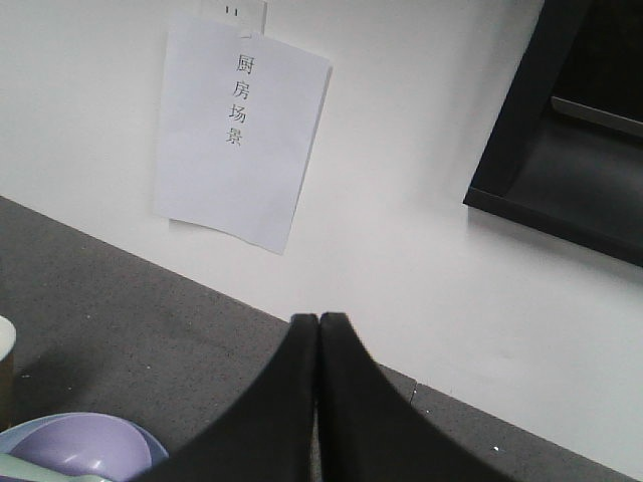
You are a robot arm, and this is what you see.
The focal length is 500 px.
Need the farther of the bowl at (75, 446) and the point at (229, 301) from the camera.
The point at (229, 301) is the more distant one.

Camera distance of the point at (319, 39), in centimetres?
Roughly 57.7 cm.

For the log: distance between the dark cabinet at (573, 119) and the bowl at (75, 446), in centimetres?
Somewhere around 58.0 cm.

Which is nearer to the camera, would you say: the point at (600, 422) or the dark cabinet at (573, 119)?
The dark cabinet at (573, 119) is the nearer one.

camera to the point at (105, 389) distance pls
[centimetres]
It's 59.4 cm away.

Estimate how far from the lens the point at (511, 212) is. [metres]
The camera is 0.510 m from the point at (511, 212).

